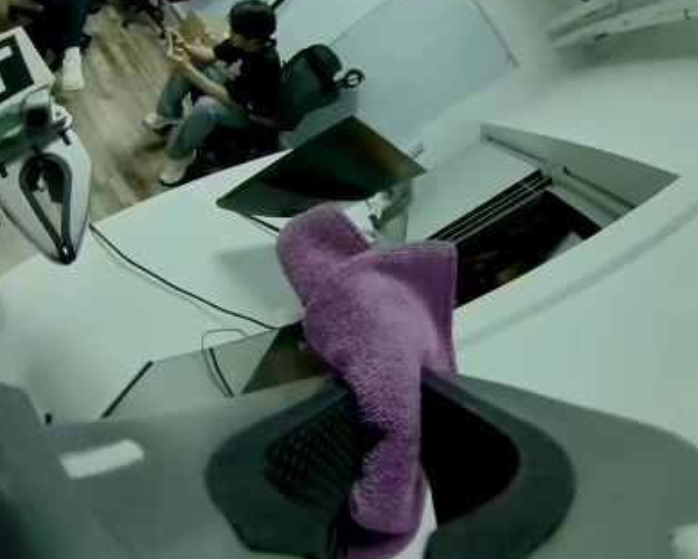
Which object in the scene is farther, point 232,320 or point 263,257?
point 263,257

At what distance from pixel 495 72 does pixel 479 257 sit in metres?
1.928

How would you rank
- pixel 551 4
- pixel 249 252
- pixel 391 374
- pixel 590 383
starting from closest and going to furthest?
pixel 391 374
pixel 590 383
pixel 249 252
pixel 551 4

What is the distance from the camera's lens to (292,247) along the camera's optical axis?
0.119 meters

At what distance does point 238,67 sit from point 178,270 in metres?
1.268

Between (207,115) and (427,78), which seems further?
(427,78)

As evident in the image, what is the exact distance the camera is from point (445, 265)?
111 mm

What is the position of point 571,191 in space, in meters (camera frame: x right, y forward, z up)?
(0.955, 0.897, 0.357)

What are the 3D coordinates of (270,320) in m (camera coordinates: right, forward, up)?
(-0.200, 0.704, -0.107)

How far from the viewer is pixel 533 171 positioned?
1.143m

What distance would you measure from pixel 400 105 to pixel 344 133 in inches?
90.49

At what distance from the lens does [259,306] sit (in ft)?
2.291

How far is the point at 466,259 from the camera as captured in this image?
1.370 m

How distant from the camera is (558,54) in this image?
4.966 ft

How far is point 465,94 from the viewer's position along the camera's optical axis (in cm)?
199.9

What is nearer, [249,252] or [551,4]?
[249,252]

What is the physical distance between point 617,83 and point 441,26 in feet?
5.416

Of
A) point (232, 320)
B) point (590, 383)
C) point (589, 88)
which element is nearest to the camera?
point (590, 383)

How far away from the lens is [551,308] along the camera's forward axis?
472mm

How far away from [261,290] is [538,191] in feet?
4.173

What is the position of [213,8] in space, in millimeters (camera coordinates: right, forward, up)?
(-1526, 1857, 2641)

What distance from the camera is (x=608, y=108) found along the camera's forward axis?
73.4 centimetres

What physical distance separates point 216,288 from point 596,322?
787mm
